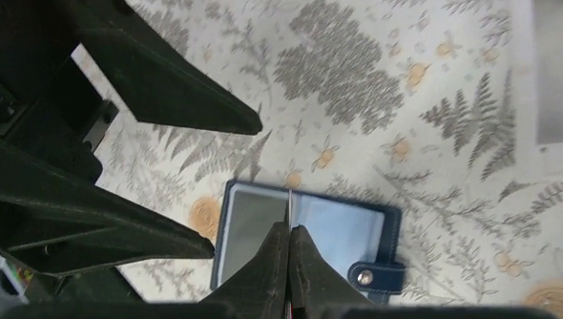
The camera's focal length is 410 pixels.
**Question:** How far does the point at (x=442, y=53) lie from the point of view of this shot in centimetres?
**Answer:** 30.9 cm

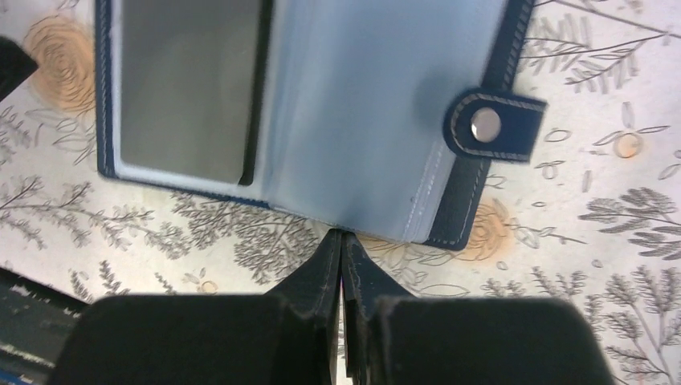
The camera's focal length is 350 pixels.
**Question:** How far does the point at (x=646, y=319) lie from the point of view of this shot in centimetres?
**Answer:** 14.5 cm

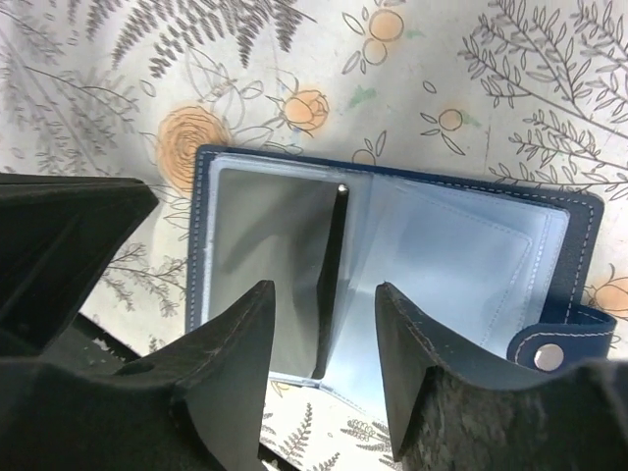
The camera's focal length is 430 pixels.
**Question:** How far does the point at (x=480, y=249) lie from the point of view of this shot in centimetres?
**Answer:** 15.8 cm

